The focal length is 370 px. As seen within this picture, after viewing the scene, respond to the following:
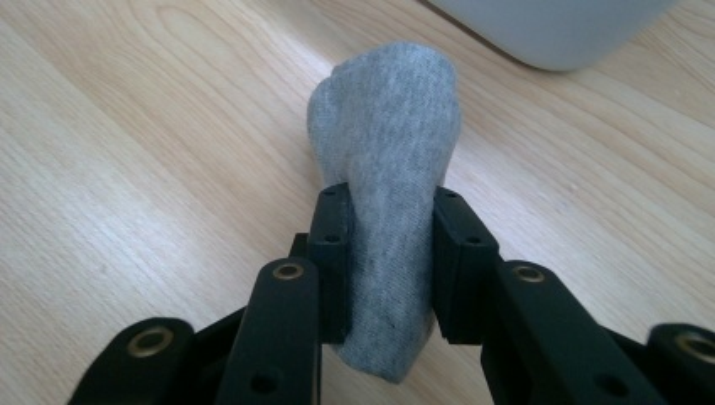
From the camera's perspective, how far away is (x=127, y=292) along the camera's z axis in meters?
0.126

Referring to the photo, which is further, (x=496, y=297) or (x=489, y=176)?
(x=489, y=176)

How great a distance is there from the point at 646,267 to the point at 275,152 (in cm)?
14.8

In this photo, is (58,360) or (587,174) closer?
(58,360)

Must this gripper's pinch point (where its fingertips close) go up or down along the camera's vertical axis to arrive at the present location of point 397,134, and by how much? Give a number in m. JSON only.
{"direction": "up", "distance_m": 0.025}

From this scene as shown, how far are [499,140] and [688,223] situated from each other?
0.262ft

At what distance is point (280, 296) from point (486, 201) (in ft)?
0.328

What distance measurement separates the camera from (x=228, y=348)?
0.068 metres

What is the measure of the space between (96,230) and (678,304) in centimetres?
21.5

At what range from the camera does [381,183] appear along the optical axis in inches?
3.50

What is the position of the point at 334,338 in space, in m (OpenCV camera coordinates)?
(-0.005, 0.030, 0.082)

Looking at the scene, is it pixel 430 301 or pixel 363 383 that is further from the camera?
pixel 363 383

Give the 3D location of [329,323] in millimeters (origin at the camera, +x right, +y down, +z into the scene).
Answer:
(-6, 26, 81)

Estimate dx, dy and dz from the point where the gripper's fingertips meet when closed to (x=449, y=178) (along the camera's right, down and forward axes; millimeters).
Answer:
(27, -18, 29)

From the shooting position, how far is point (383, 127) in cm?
9.1

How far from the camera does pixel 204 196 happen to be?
0.442 ft

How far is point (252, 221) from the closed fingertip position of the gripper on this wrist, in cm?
5.2

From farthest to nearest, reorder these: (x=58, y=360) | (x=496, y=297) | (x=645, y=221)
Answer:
(x=645, y=221) > (x=58, y=360) > (x=496, y=297)

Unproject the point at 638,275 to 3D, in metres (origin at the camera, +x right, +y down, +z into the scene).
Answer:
(0.106, 0.027, 0.137)

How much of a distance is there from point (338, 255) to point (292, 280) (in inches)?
0.46

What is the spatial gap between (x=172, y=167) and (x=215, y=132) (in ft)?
0.067

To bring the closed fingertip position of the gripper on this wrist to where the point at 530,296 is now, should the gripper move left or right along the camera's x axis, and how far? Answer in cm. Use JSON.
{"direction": "right", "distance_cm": 2.2}

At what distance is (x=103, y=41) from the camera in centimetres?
14.6

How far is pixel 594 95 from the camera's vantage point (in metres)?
0.152

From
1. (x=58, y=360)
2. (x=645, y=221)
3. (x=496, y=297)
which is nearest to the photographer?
(x=496, y=297)

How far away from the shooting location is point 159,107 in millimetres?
141

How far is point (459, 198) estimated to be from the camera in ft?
0.314
